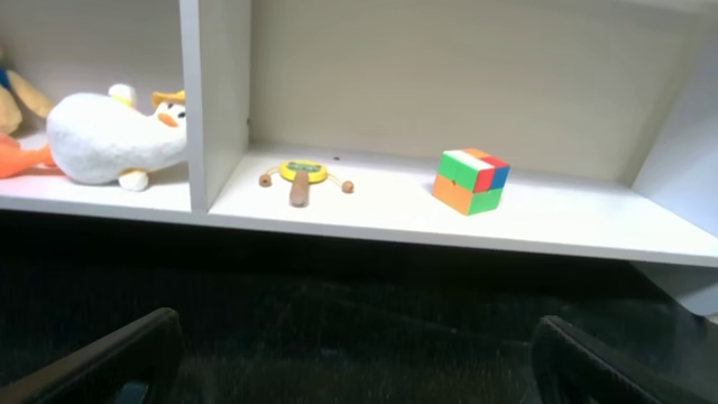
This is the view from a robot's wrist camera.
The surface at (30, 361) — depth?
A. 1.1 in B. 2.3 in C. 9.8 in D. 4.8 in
C. 9.8 in
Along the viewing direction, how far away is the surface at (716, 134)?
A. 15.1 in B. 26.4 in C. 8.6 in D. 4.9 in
A. 15.1 in
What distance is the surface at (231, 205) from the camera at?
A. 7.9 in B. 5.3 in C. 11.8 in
C. 11.8 in
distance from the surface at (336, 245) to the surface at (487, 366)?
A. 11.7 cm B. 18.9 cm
B. 18.9 cm
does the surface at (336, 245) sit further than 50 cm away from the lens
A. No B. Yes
A. No
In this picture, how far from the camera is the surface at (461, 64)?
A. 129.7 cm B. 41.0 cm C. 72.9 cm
B. 41.0 cm
